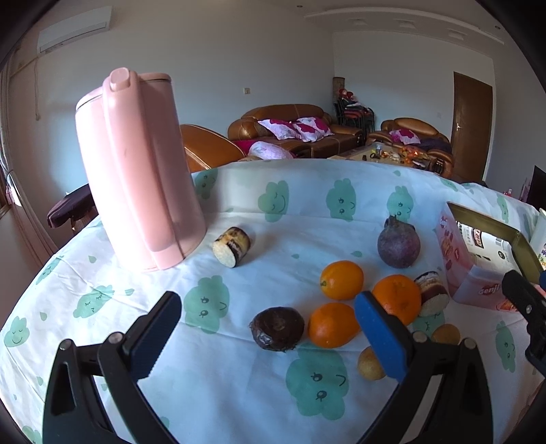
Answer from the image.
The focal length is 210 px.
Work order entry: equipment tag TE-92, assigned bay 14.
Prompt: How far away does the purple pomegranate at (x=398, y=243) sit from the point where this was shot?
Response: About 6.9 in.

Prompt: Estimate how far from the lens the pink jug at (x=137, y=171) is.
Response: About 4.7 in.

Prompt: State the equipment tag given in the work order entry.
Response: The equipment tag is TE-92.

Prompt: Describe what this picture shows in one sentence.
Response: A table with a pale, green-patterned cloth holds a tall pink jug, some orange and dark fruits, other small items and a pink box, with black gripper fingers in front and a living room with brown sofas behind.

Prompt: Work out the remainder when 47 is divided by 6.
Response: The remainder is 5.

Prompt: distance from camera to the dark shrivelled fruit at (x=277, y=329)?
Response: About 5.2 in.

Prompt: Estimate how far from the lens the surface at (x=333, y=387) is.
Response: About 4.3 in.

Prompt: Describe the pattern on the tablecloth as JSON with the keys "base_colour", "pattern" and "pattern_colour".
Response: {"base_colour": "white", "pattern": "scattered cartoon-like shapes", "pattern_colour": "green"}

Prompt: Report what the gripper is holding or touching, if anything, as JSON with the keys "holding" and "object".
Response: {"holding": false, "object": null}

